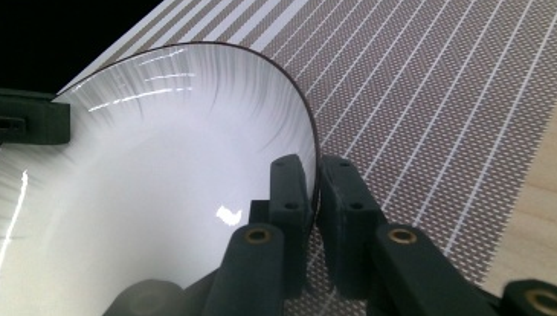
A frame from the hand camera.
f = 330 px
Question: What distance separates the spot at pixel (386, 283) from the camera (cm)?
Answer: Roughly 6.0 centimeters.

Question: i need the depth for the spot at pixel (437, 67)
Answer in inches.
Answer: I'd estimate 6.3 inches.

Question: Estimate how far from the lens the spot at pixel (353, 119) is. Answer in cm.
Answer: 15.8 centimeters.

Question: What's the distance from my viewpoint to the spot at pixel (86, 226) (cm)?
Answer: Roughly 17.0 centimeters.

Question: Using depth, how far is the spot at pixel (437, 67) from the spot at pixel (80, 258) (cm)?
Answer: 19.8 centimeters or so.

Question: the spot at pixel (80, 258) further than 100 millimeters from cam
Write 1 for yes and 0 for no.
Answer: 1

